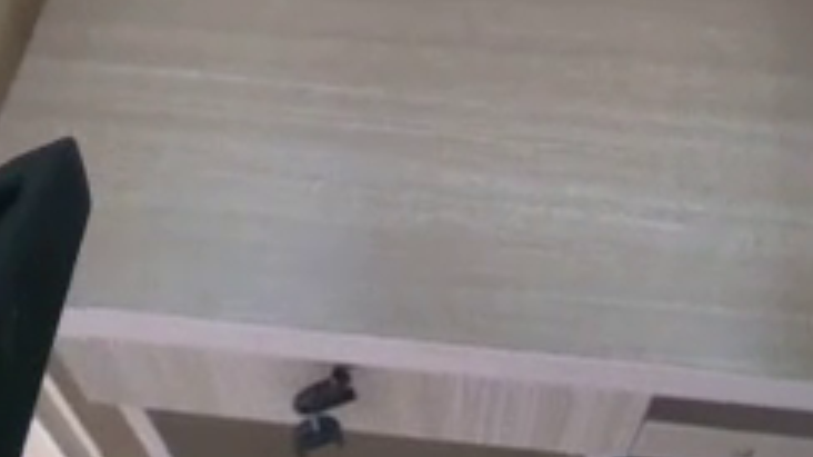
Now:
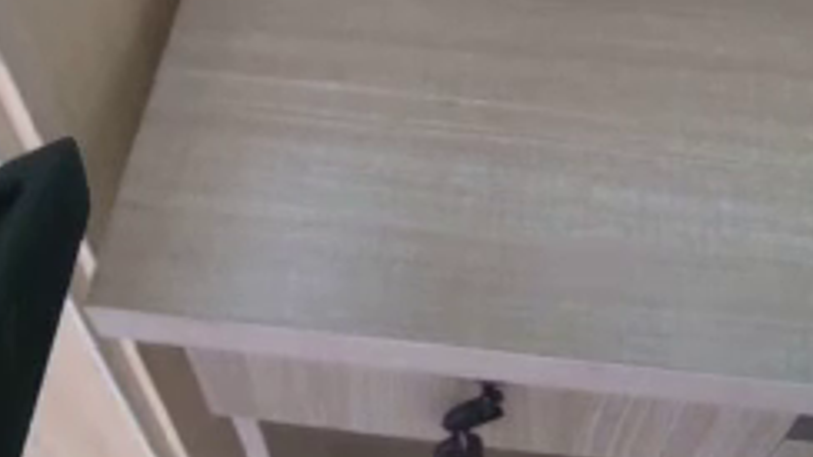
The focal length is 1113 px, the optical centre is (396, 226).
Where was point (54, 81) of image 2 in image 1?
out of view
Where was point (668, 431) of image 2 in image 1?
[531, 414]
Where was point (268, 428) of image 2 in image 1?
[155, 416]
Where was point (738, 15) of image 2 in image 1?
[601, 1]
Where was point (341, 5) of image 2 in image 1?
out of view
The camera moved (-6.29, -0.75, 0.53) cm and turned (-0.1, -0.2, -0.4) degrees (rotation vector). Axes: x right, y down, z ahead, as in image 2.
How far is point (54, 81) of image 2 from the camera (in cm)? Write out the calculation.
Match in image 1: out of view, so can't triangulate
Depth ~ 45.9 cm
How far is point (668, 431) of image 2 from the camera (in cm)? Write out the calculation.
Match in image 1: (531, 414)
Lens distortion: small
Corrected for the turn = (531, 414) rotated by (0.1, 0.2, 0.4) degrees = (534, 413)
Disparity in x = 534 - 668 = -134 px
Pixels from centre = 534 - 396 = 138 px
Depth = (focal length * move right - pixels from centre * move ahead) / disparity = (1113 * (-6.29) - 138 * 0.53) / (-134) = (-7000.77 - 73.14) / (-134) = -7073.91 / (-134) = 52.8 cm
